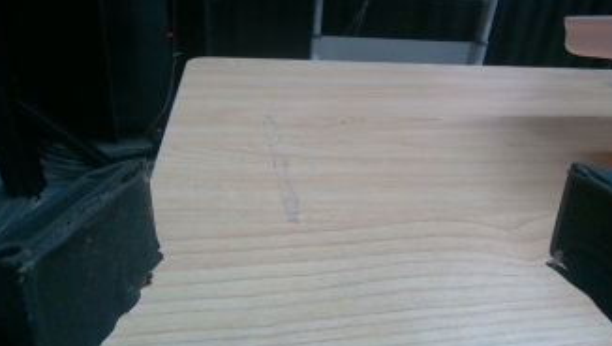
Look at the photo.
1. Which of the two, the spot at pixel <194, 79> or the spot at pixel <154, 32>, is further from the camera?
The spot at pixel <154, 32>.
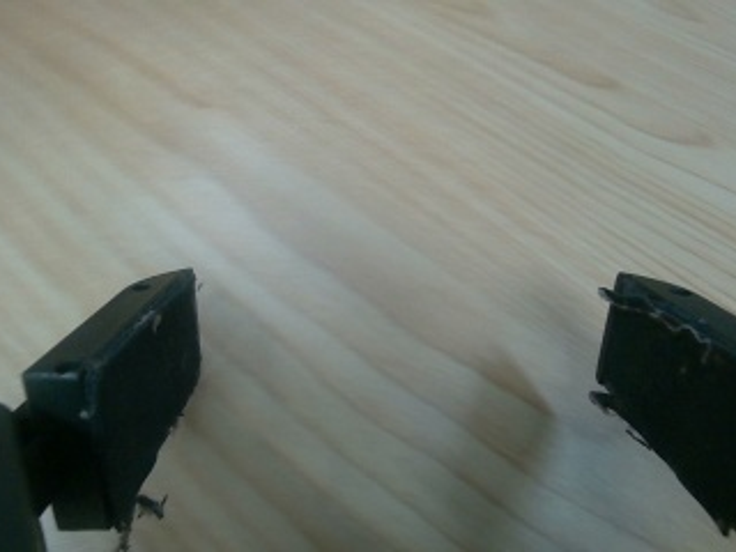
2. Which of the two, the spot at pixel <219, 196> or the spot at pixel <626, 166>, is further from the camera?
The spot at pixel <626, 166>.
